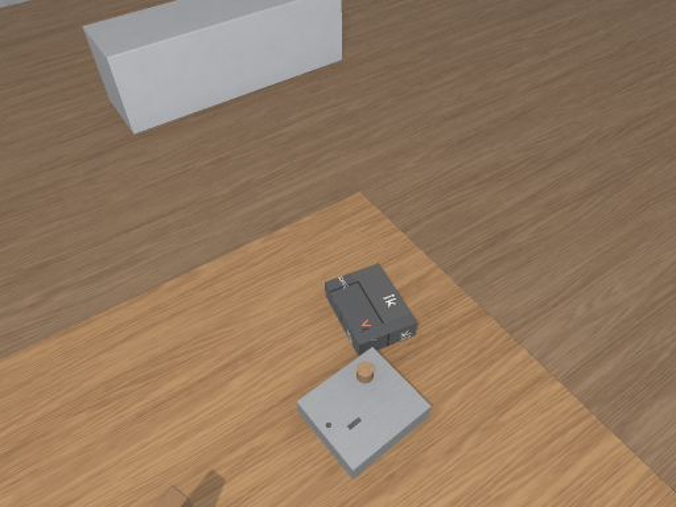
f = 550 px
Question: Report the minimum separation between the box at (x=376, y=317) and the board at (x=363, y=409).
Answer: approximately 0.004 meters

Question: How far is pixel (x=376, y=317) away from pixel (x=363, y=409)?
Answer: approximately 0.089 meters

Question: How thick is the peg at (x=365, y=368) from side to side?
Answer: approximately 0.014 meters

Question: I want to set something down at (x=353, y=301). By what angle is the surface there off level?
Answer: approximately 0 degrees

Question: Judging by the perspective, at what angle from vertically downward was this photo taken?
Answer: approximately 42 degrees

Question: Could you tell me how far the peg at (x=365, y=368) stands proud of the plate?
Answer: approximately 0.011 meters

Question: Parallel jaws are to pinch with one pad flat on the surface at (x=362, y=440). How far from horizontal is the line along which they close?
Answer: approximately 90 degrees

